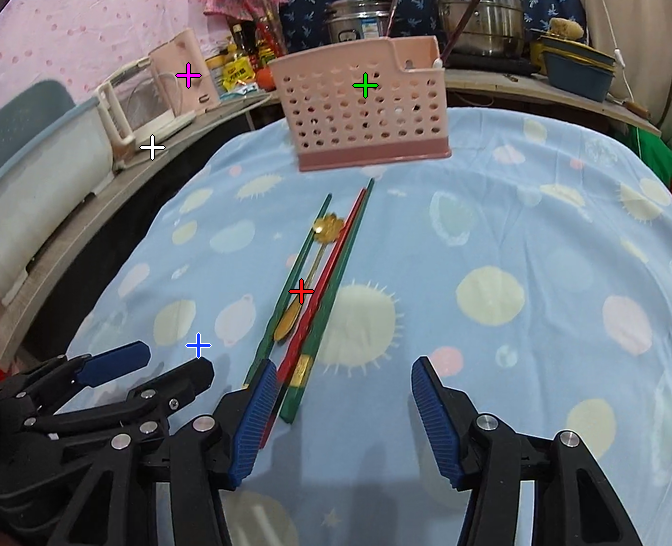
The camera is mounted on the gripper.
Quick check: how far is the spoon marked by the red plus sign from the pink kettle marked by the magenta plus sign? 69.9 centimetres
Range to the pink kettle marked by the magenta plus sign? 54.9 centimetres
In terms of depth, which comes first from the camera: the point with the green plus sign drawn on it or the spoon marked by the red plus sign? the spoon marked by the red plus sign
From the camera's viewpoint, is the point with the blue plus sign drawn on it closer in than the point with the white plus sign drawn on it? yes
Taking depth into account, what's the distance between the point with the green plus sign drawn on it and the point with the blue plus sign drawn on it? 28.7 centimetres
